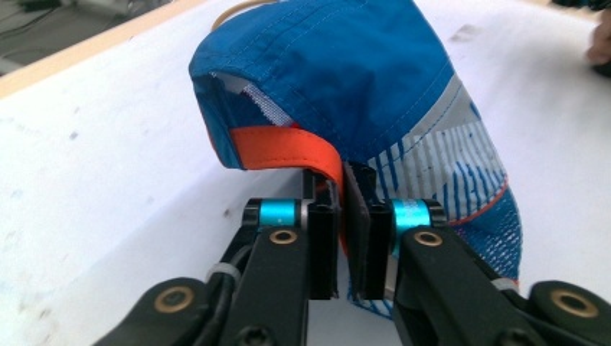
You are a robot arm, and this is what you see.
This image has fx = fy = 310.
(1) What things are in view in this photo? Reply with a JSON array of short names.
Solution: ["cap", "robot gripper", "white tabletop", "part of a hand", "dark cable"]
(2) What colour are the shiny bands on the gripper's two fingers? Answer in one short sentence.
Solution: The shiny bands are turquoise.
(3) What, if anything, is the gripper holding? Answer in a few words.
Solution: A fabric cap
(4) Find the real distance, not the image one, between the cap at (x=360, y=80) and the point at (x=414, y=51). [mm]
Solution: 32 millimetres
